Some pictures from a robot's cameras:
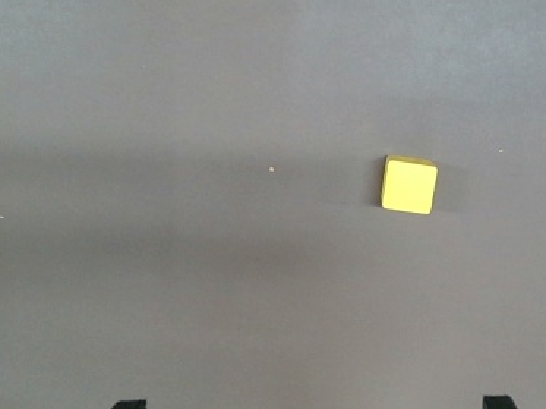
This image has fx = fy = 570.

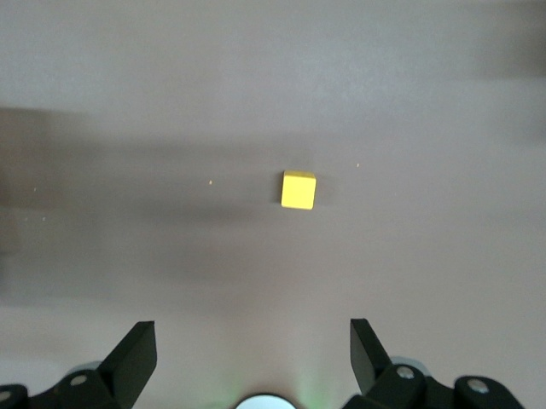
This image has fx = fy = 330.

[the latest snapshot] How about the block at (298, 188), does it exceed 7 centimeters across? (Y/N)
N.
